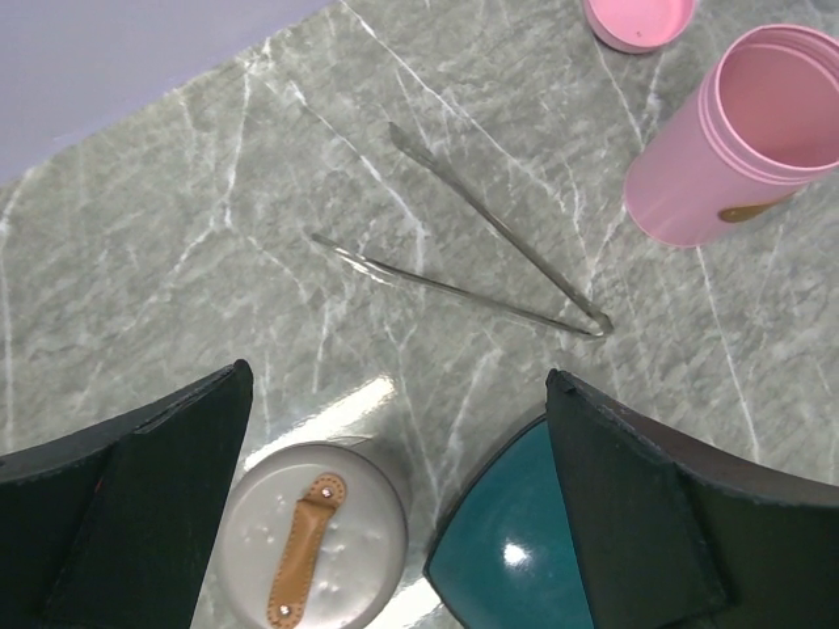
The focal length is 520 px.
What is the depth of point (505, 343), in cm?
45.9
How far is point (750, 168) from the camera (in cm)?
33.4
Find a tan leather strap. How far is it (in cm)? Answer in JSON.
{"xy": [324, 497], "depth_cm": 27.7}
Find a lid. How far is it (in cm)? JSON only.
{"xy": [631, 25], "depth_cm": 50.6}
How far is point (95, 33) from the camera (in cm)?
43.0
